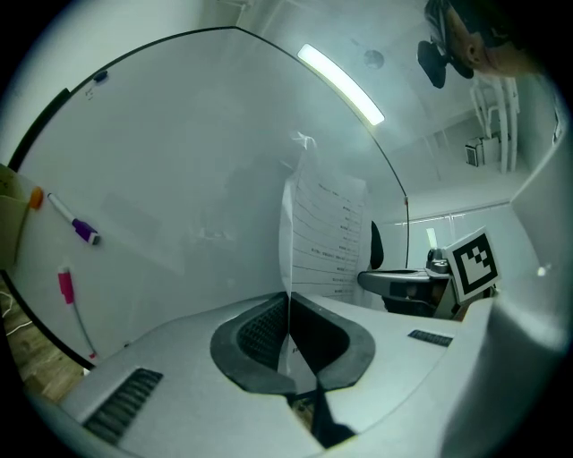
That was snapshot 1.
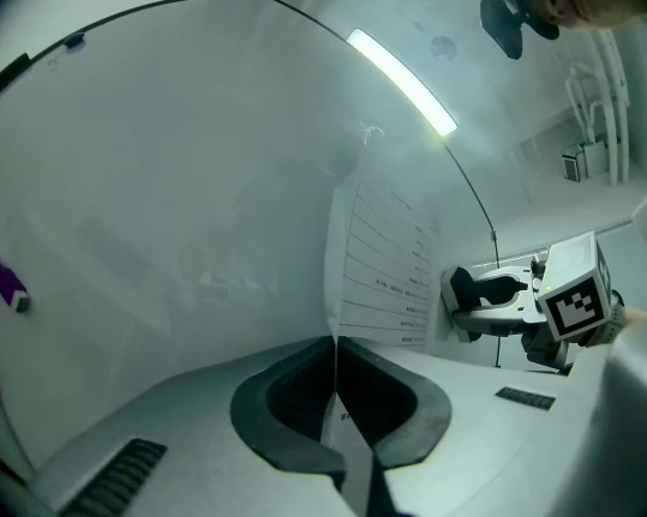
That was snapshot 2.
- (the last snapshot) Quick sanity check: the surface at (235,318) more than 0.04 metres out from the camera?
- Yes.
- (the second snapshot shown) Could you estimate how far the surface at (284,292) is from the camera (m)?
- 0.118 metres.
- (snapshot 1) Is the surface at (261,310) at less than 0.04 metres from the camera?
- No.
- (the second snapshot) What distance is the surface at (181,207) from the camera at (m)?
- 0.090 metres.
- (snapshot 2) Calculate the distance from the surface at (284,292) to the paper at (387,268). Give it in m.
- 0.108 metres.
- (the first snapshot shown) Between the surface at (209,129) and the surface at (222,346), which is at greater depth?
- The surface at (209,129).
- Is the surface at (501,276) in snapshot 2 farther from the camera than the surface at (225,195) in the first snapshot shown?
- Yes.
